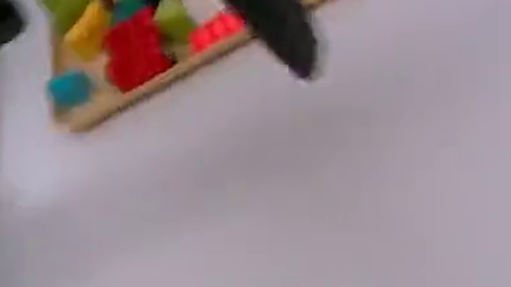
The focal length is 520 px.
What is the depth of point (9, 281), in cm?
43.7
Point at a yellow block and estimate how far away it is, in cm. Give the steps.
Pixel: (83, 38)
Edges: (75, 52), (107, 12)
Apparent span = sqrt((107 - 75)^2 + (52 - 12)^2) = 51 px
Actual span: about 5.4 cm
Distance from the camera = focal length * actual span / apparent span = 520 * 5.4 / 51 = 55.1 cm
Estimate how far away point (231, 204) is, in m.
0.385
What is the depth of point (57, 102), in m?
0.506
